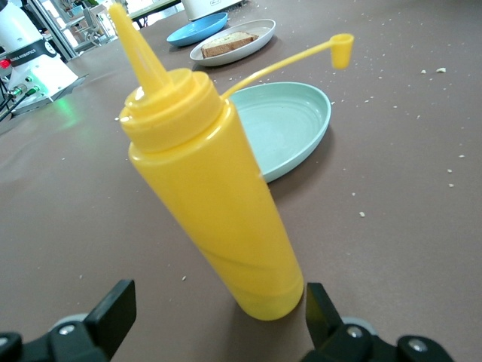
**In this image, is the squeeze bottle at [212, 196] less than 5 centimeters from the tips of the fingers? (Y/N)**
N.

